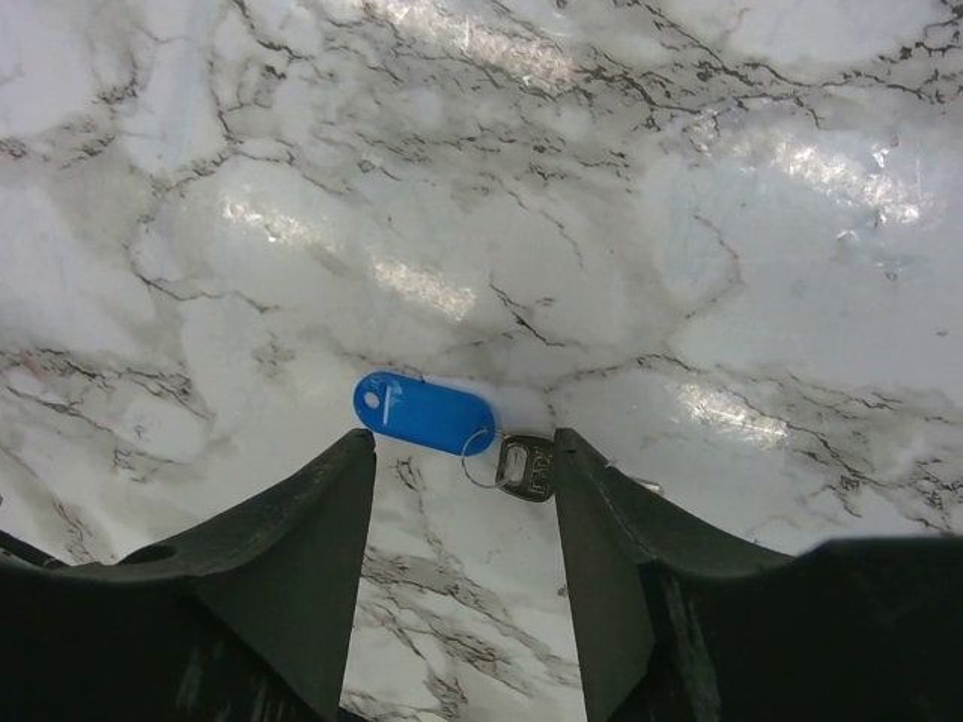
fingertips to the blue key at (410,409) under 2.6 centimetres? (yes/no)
no
